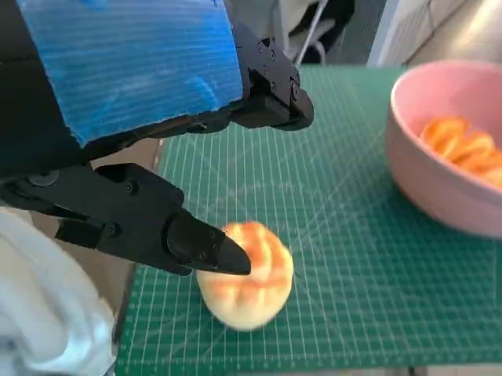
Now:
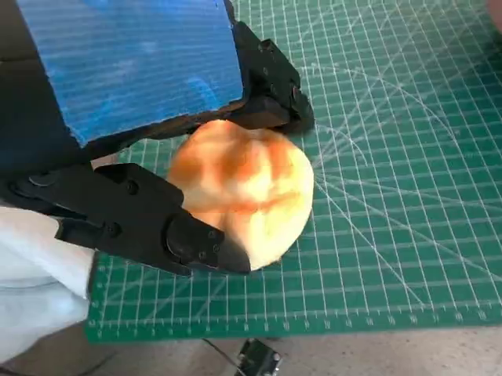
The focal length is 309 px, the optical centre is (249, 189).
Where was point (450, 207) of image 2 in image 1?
[370, 290]
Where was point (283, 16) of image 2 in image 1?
[267, 144]
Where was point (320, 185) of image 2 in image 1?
hidden
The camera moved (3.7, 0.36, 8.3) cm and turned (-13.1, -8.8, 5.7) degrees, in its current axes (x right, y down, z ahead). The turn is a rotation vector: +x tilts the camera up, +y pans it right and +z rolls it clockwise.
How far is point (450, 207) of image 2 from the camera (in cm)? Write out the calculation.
In image 1: (370, 290)
Lens distortion: small
Without the rotation = (370, 290) rotated by (13.1, 8.8, -5.7) degrees = (428, 206)
Shift in x = 428 - 450 = -22 px
Pixels from centre = 428 - 249 = 179 px
Depth = (focal length * move right - pixels from centre * move ahead) / shift = (309 * 3.7 - 179 * 8.3) / (-22) = (1143.3 - 1485.7) / (-22) = -342.4 / (-22) = 15.6 cm
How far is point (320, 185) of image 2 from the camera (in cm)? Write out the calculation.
In image 1: hidden, so can't triangulate
Depth by eye: about 17.3 cm
